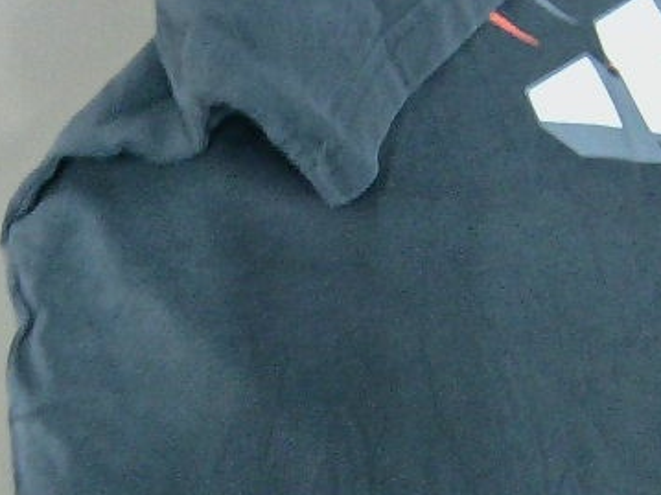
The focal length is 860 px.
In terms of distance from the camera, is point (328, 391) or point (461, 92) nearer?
point (328, 391)

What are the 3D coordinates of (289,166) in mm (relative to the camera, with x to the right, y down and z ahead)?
(-14, -27, 285)

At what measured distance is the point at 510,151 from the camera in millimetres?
317

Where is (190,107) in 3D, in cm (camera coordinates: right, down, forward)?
(-4.4, -4.4, 26.8)

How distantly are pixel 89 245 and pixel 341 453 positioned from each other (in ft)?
0.327

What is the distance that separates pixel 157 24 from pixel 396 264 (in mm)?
111

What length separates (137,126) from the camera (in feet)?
0.880

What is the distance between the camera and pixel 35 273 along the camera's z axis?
248mm

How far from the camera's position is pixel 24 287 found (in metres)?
0.246

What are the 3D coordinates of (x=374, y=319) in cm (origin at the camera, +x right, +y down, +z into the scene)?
(1.4, 2.3, 28.0)

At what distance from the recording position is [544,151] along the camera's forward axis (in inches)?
12.64

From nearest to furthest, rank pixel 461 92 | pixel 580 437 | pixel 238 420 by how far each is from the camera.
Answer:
1. pixel 238 420
2. pixel 580 437
3. pixel 461 92

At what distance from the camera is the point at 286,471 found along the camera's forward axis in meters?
0.253

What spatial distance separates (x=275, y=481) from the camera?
25.1cm

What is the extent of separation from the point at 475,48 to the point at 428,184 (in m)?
0.063

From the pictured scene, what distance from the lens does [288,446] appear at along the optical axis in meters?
0.256

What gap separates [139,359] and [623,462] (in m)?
0.161

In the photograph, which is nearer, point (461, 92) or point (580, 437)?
point (580, 437)

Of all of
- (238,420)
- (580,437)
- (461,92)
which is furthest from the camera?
(461,92)

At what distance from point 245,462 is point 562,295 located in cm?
12.5

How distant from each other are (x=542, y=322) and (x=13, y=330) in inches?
6.74

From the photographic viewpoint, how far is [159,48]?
0.275 meters

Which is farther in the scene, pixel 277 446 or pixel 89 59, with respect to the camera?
pixel 89 59
